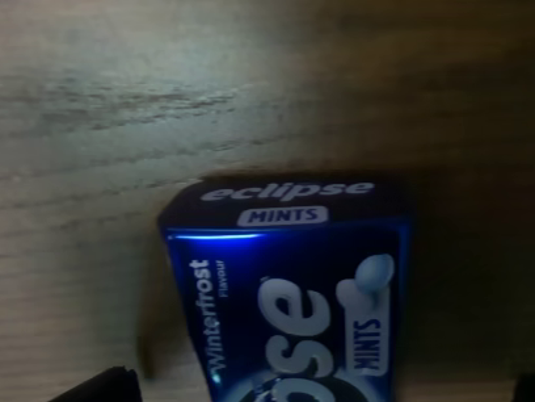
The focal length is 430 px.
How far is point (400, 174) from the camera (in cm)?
8.2
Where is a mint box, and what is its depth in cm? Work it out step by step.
Position in the image: (286, 329)
Edge pixels: (188, 324), (399, 324)
Size in pixels = 399 - 188 = 211 px
True size ≈ 3.5 cm
Distance = focal length * true size / size in pixels = 430 * 3.5 / 211 = 7.1 cm
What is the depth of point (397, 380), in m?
0.104
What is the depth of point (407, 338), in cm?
9.9
